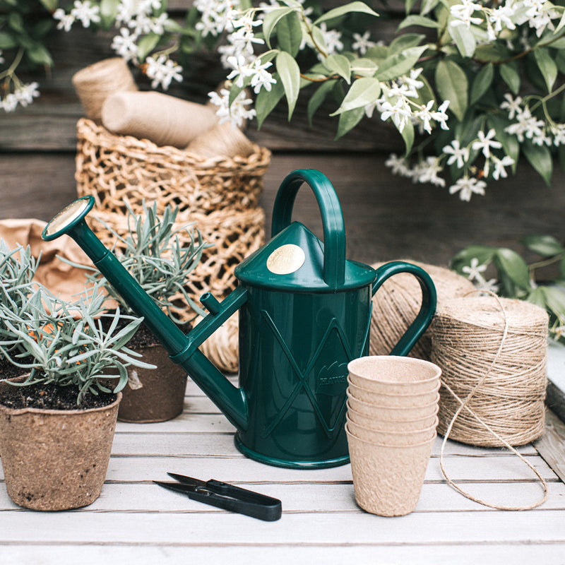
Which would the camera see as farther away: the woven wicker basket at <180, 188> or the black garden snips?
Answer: the woven wicker basket
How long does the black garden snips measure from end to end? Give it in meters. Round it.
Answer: 0.10 m
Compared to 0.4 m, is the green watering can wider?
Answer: no
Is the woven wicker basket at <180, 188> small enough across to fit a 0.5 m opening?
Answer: yes
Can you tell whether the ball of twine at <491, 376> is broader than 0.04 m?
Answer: yes
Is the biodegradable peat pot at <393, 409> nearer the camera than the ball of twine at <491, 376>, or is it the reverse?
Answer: the biodegradable peat pot
